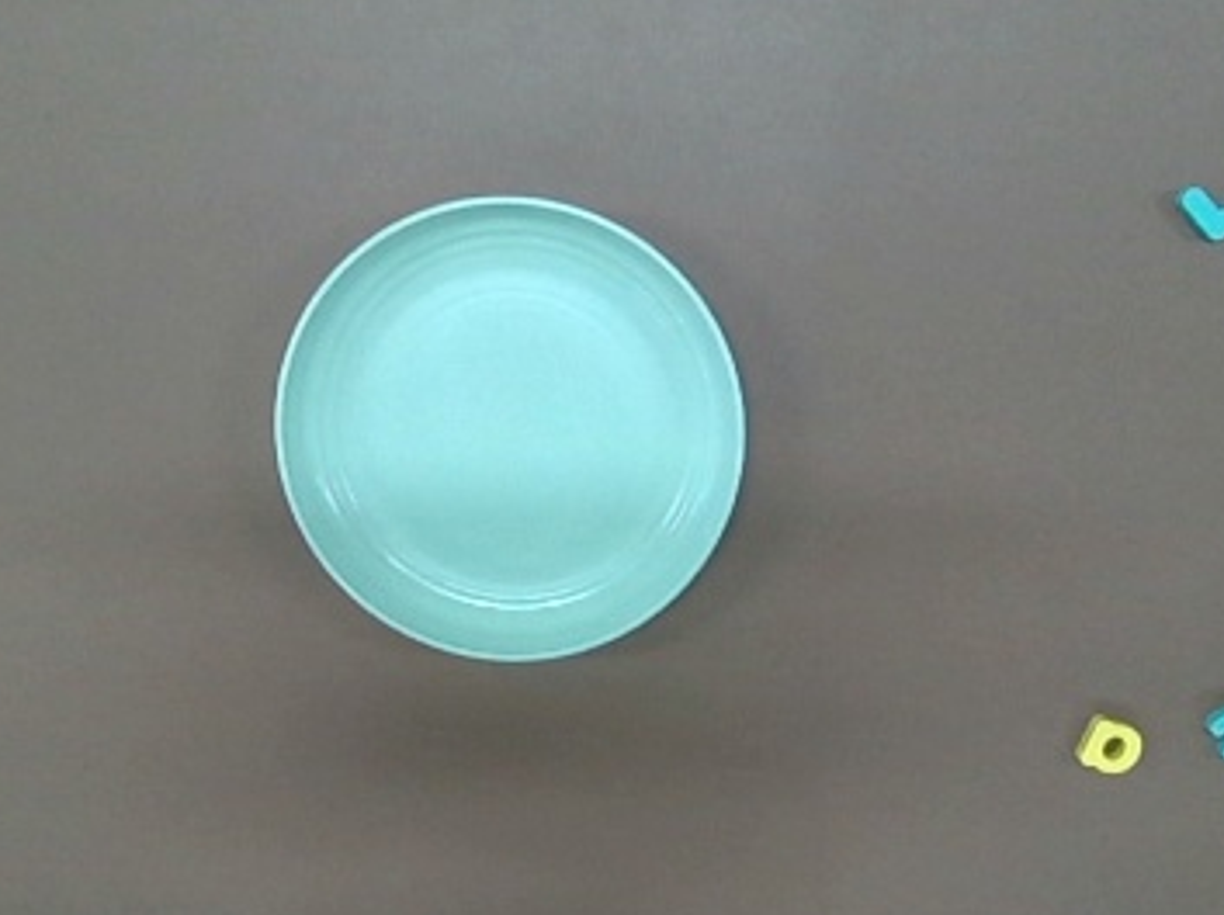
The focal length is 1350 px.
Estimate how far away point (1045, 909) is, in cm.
64.8
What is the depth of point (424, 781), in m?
0.642
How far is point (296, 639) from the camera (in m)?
0.623
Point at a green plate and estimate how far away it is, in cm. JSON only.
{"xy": [511, 424], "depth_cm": 58.6}
